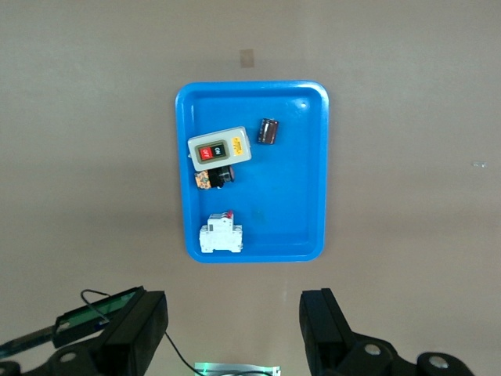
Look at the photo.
Operator: Give me the width of the blue tray, please.
Robot: ~26.2 cm.
